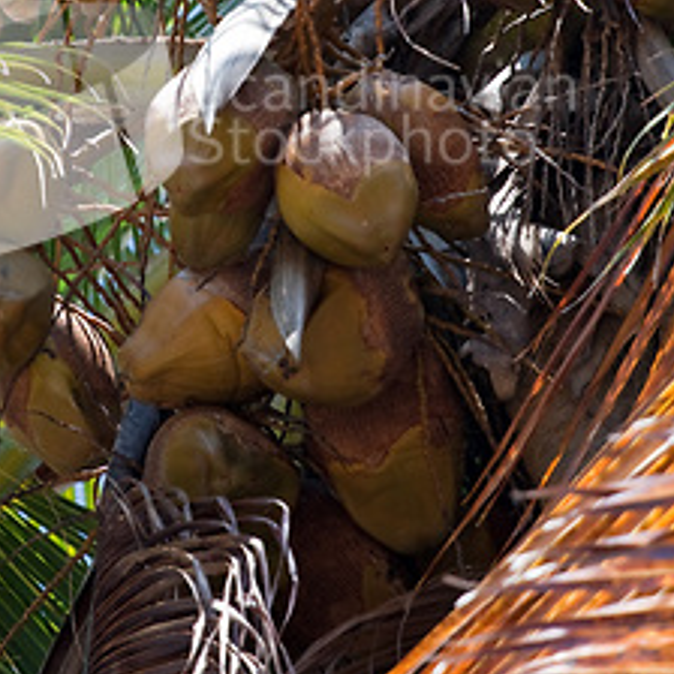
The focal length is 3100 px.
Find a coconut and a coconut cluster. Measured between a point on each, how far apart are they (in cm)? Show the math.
Coconut: pixel (395, 455), depth ≈ 357.0 cm
Coconut cluster: pixel (236, 311), depth ≈ 360.9 cm
Offset across the image ≈ 24.5 cm
Depth offset = 360.9 − 357.0 = 3.9 cm
Distance = √(offset across the image² + depth offset²) = √(24.5² + 3.9²) = 24.8 cm
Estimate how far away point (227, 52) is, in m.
3.509
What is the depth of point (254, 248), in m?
3.647
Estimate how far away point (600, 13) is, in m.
3.757
